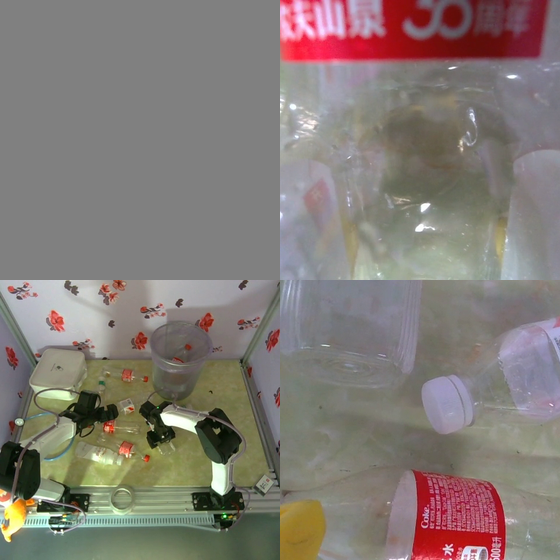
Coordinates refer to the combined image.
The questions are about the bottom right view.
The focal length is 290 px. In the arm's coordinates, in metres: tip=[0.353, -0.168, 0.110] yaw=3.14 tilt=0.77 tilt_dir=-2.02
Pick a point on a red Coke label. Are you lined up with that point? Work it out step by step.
Red Coke label: pixel (450, 528)
Going straight down, the gripper lands at: (429, 485)
Gap right in the picture ≈ 0.008 m
Gap up in the picture ≈ -0.019 m
Picture right, in the arm's axes = (cos(yaw), sin(yaw)) = (cos(3.14), sin(3.14)) = (-1.000, 0.002)
Picture up, in the arm's axes = (-sin(yaw), cos(yaw)) = (-0.002, -1.000)
Move = gap right × picture right + gap up × picture up = 0.008 × (-1.000, 0.002) + (-0.019) × (-0.002, -1.000) = (-0.008, 0.019) m
Target = tip + move = (0.353, -0.168) + (-0.008, 0.019) = (0.345, -0.149) m
Length of the move = √((-0.008)² + 0.019²) = 0.021 m
Lined up (within 0.02 m)? 0.021 ≥ 0.02, so no
